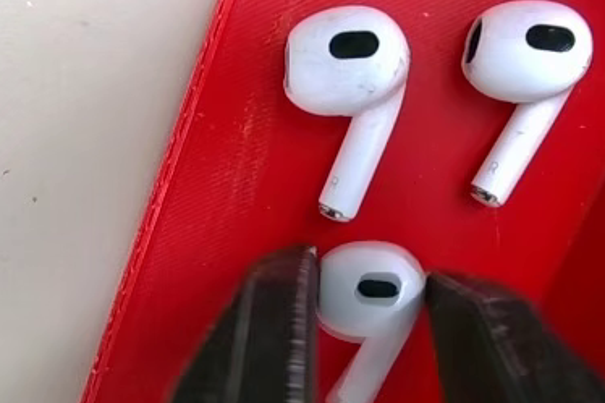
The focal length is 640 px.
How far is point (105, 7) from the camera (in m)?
0.09
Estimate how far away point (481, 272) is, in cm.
11.2
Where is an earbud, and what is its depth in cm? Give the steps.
Position in the image: (346, 52)
Edge pixels: (346, 7), (346, 220)
Apparent size = 220 - 7 = 213 px
True size: about 3.1 cm
Depth = focal length * true size / apparent size = 640 * 3.1 / 213 = 9.3 cm
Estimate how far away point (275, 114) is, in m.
0.10
